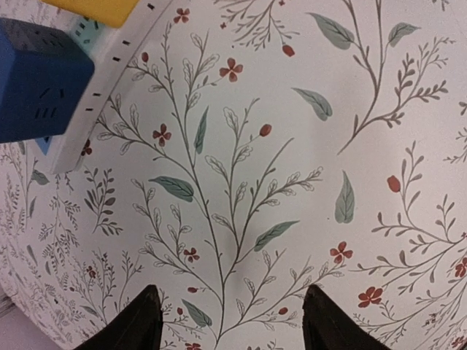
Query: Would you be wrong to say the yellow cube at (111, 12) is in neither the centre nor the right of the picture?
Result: no
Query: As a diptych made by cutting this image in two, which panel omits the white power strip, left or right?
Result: right
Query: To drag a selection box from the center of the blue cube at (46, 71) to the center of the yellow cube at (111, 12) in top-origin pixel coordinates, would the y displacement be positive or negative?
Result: negative
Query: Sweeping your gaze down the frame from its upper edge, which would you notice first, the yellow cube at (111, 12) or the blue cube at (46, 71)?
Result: the yellow cube
